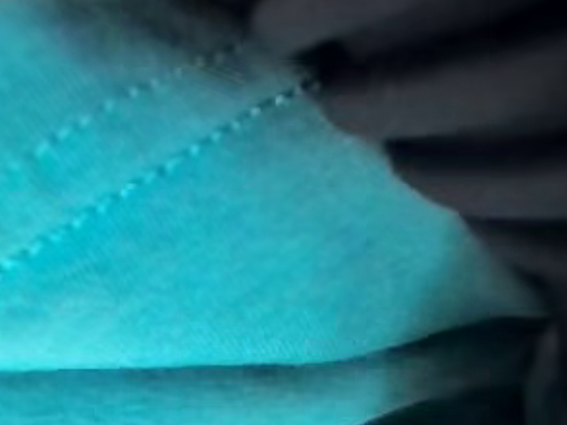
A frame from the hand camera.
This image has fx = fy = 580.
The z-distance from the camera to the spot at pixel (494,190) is 6.8 cm.
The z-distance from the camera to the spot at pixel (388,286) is 8.0 cm.
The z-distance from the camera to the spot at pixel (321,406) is 7.9 cm.
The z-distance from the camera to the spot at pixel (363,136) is 7.1 cm.
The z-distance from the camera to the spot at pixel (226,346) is 7.4 cm.
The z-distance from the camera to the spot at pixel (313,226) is 7.6 cm.
